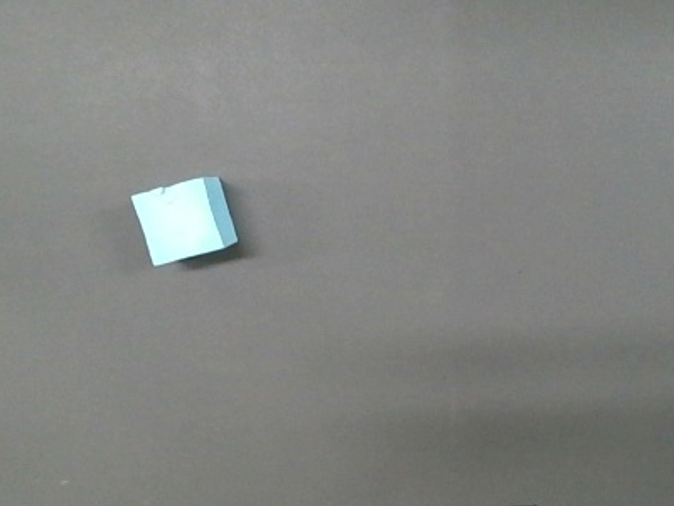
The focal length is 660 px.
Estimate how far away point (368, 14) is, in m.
0.544
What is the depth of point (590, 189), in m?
0.571
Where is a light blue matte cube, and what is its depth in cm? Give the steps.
Location: (184, 220)
Endpoints: (175, 185), (194, 255)
Apparent size = √((194 − 175)² + (255 − 185)²) = 73 px
Real size ≈ 5.7 cm
Depth = focal length × real size / apparent size = 660 × 5.7 / 73 = 51.5 cm
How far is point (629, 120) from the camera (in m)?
0.559
